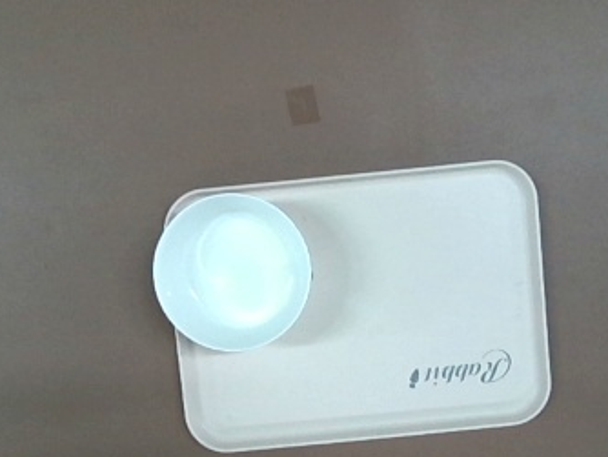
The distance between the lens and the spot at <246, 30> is 589 millimeters.
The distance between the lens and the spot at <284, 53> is 588 millimeters.
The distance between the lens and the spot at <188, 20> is 590 millimeters.
